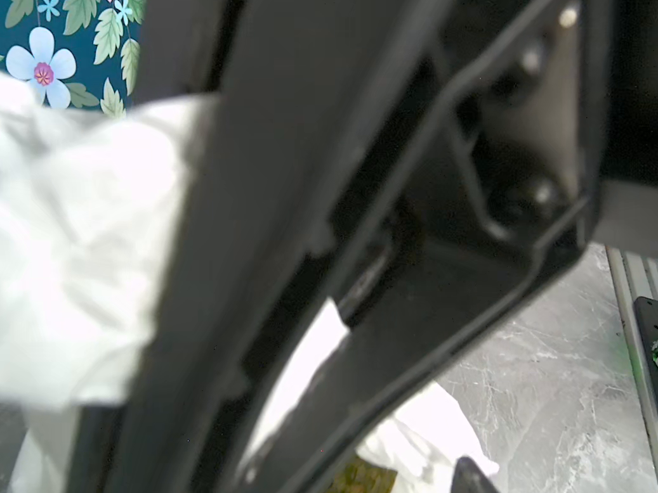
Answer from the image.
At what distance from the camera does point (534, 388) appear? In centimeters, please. roughly 47.9 centimeters
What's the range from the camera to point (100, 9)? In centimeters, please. roughly 52.5 centimeters
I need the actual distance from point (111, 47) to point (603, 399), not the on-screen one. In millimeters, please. roughly 721 millimeters
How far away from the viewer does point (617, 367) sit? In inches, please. roughly 20.0 inches
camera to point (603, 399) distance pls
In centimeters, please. roughly 47.5 centimeters
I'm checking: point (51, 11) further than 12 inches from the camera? yes
